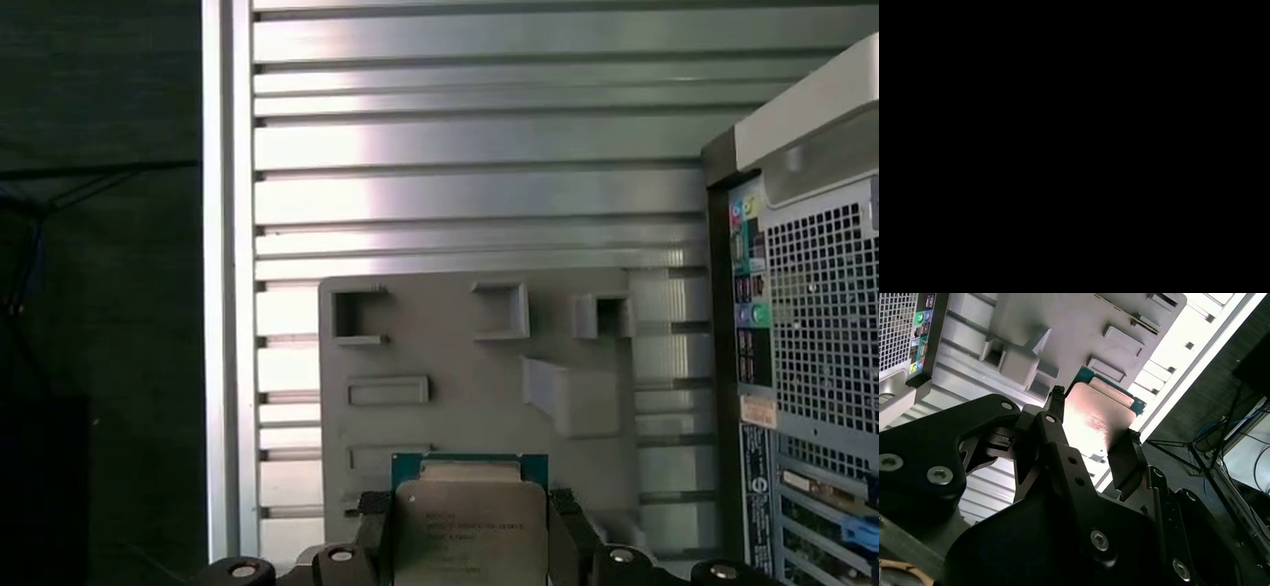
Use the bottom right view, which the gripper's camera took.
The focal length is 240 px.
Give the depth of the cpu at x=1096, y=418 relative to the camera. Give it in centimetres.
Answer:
14.4cm.
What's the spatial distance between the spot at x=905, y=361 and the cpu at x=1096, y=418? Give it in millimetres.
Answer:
About 288mm apart.
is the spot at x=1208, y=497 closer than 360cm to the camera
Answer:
yes
